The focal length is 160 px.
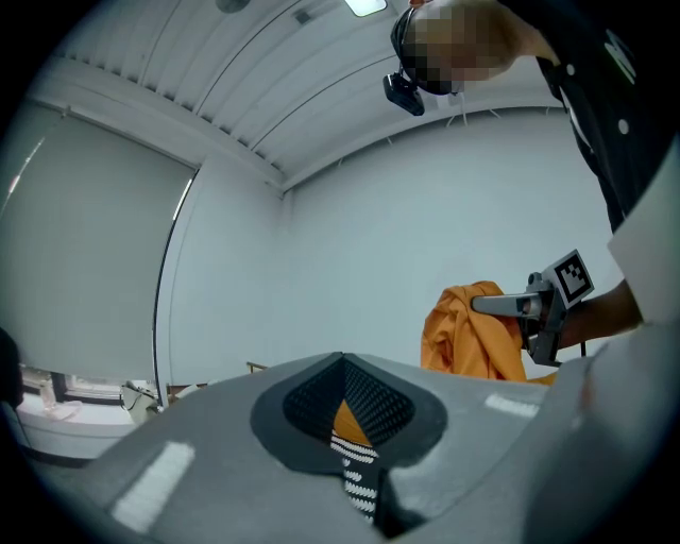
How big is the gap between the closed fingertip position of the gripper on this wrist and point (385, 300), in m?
0.968

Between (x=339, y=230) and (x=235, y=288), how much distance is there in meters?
1.018

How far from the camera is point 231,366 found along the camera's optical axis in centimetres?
102.7

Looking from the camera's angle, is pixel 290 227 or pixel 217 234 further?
pixel 290 227

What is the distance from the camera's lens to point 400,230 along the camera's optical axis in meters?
1.068

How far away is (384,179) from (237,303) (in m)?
1.615

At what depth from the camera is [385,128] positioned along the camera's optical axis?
107.0cm

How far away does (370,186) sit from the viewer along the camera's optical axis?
1269 mm

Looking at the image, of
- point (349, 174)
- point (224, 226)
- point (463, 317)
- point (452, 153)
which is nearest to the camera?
point (463, 317)

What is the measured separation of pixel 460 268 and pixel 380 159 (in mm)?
1152

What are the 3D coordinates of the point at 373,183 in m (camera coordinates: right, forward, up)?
(0.272, 1.260, 0.773)

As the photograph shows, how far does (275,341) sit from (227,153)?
1932 mm

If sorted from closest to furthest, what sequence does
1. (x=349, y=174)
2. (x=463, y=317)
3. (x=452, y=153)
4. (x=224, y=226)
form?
1. (x=463, y=317)
2. (x=452, y=153)
3. (x=224, y=226)
4. (x=349, y=174)

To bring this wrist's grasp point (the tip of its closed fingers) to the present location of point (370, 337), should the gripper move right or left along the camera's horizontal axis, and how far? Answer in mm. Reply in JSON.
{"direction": "right", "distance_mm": 184}

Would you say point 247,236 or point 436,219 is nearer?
point 436,219

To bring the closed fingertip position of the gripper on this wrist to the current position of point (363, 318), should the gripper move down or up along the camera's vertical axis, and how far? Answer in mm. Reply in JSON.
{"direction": "down", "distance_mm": 260}

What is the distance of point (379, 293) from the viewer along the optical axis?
3.473 ft

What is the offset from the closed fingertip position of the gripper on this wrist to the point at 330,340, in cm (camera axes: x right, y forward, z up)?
(-9.1, 106.7, -46.7)

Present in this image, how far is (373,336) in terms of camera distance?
3.341ft

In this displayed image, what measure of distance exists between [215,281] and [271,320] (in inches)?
25.09

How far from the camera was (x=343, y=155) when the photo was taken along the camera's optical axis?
136.1 cm

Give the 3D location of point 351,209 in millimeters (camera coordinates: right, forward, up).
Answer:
(81, 1325, 545)

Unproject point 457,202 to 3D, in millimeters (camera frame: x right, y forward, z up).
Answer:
(769, 881, 471)

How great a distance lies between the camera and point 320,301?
1300mm

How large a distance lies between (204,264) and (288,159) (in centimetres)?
140.6

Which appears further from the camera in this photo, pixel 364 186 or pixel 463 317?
pixel 364 186

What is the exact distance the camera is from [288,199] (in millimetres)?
1781
